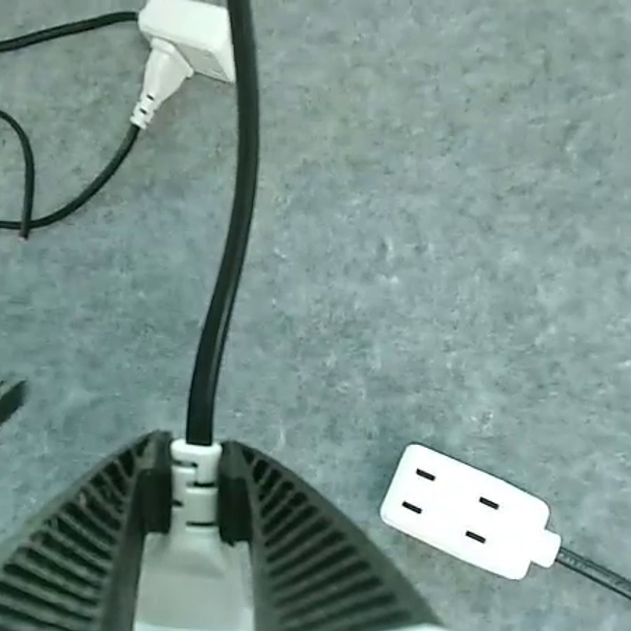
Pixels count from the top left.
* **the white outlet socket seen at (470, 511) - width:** 3.0 cm.
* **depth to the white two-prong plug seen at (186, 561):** 12.3 cm.
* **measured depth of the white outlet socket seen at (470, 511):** 20.9 cm.
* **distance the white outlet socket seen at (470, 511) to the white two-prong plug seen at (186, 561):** 12.3 cm.
